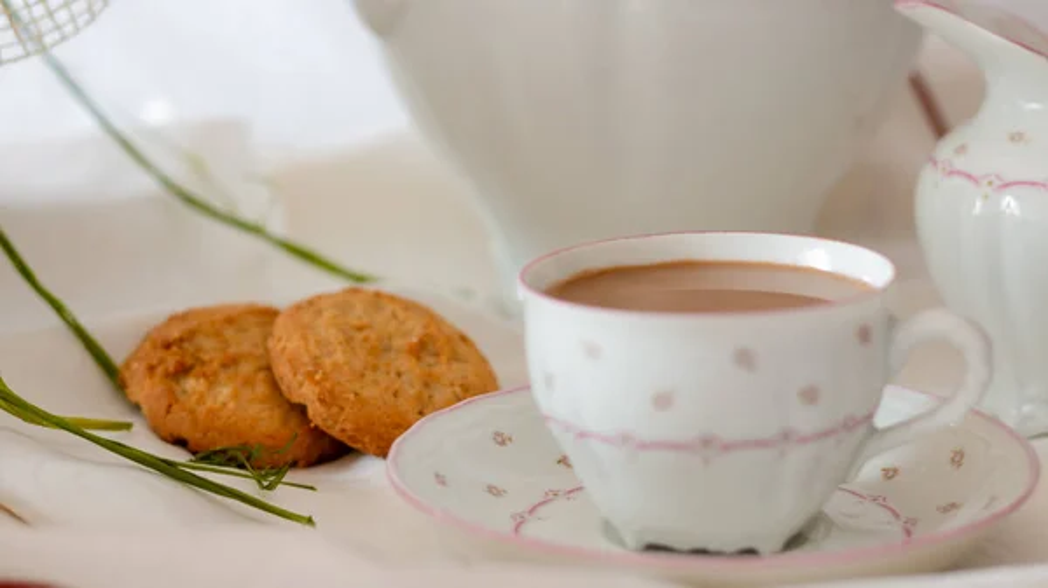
Out of the cup rim located at (x=706, y=314) and the round oat cookie located at (x=372, y=365), which is closer in? Answer in a sentence.

From the camera's viewpoint, the closer of the cup rim located at (x=706, y=314) and the round oat cookie located at (x=372, y=365) is the cup rim.

which is larger the cup handle located at (x=963, y=395) or the round oat cookie located at (x=372, y=365)
Answer in a sentence.

Between the cup handle located at (x=963, y=395) and the round oat cookie located at (x=372, y=365), the one that would be longer end to end is the round oat cookie.

Quick one: depth of the cup handle located at (x=963, y=395)? Answer in a sentence.

The cup handle located at (x=963, y=395) has a depth from the camera of 43.2 centimetres.

What is the true 3D distance from the cup rim located at (x=706, y=314) to the round oat cookie located at (x=372, y=365)? Answer in a sentence.

The direct distance between the cup rim located at (x=706, y=314) and the round oat cookie located at (x=372, y=365) works out to 13.7 centimetres.

How long do you think the cup rim located at (x=706, y=314) is? Answer in a sentence.

From one end to the other, the cup rim located at (x=706, y=314) is roughly 8.4 centimetres.

Whats the length of the white teacup with pink dots located at (x=727, y=393)
Answer in a sentence.

The overall length of the white teacup with pink dots located at (x=727, y=393) works out to 9.7 centimetres.

Is the cup handle located at (x=963, y=395) small enough across to fit a 1.1 centimetres opening?

no

How far off is the white teacup with pink dots located at (x=727, y=393) from whoever took this picture? Answer in a sentence.

The white teacup with pink dots located at (x=727, y=393) lies at roughly 41.3 centimetres from the camera.

